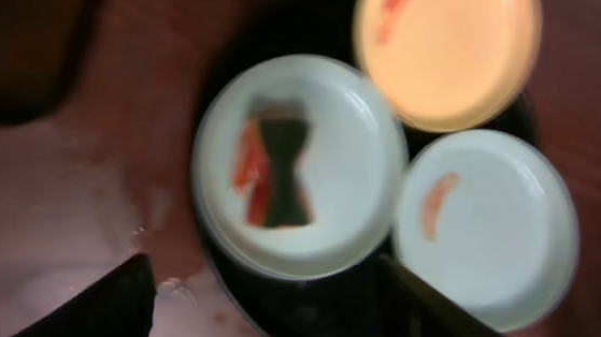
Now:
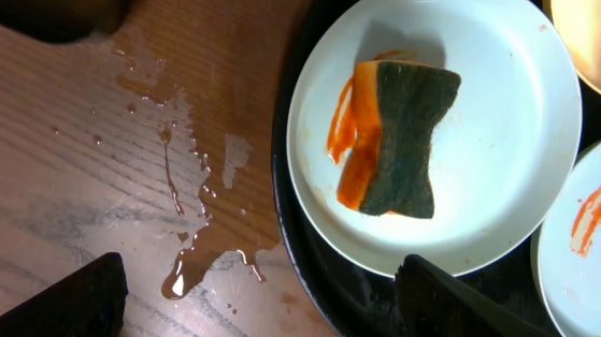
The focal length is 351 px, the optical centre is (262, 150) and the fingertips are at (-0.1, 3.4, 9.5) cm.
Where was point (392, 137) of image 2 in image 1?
[276, 170]
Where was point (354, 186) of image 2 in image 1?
[255, 209]
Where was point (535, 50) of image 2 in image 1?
[365, 101]
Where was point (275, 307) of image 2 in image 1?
[210, 327]
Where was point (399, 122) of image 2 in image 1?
[277, 159]
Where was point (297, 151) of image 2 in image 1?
[210, 191]
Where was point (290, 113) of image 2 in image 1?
[200, 163]
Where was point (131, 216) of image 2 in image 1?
[73, 265]
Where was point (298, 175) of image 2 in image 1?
[211, 209]
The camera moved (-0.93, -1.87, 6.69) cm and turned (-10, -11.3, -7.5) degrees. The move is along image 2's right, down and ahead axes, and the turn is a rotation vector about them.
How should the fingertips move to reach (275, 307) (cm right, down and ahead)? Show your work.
Match in image 1: (210, 327)
Lens distortion: small
With the camera's turn undone = (210, 327) rotated by (10, 11.3, 7.5) degrees = (264, 251)
Disparity in y = 251 − 307 = -56 px
Pixels from centre = 251 − 150 = 101 px
Depth = (focal length × move down − pixels from centre × move ahead) / disparity = (351 × (-1.87) − 101 × 6.69) / (-56) = (-656.37 − 675.69) / (-56) = -1332.06 / (-56) = 23.8 cm
Right of the camera ≈ 0.9 cm
Down from the camera ≈ 10.8 cm
Offset = (right, down, depth) − fingertips = (0.9, 10.8, 23.8) − (-0.1, 3.4, 9.5) = (1.0, 7.4, 14.3) cm
Is that point where the fingertips would close? no
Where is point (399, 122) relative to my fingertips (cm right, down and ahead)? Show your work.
Match in image 1: (277, 159)
Lens distortion: small
With the camera's turn undone = (277, 159) rotated by (10, 11.3, 7.5) degrees = (351, 103)
Disparity in x = 351 − 399 = -48 px
Pixels from centre = 351 − 262 = 89 px
Depth = (focal length × move right − pixels from centre × move ahead) / disparity = (351 × (-0.93) − 89 × 6.69) / (-48) = (-326.43 − 595.41) / (-48) = -921.84 / (-48) = 19.2 cm
Right of the camera = (x − centre x) × depth / focal length = (399 − 262) × 19.2 / 351 = 7.5 cm
Down from the camera = (y − centre y) × depth / focal length = (122 − 150) × 19.2 / 351 = -1.5 cm
Offset = (right, down, depth) − fingertips = (7.5, -1.5, 19.2) − (-0.1, 3.4, 9.5) = (7.6, -4.9, 9.7) cm
Is that point where the fingertips would close? no
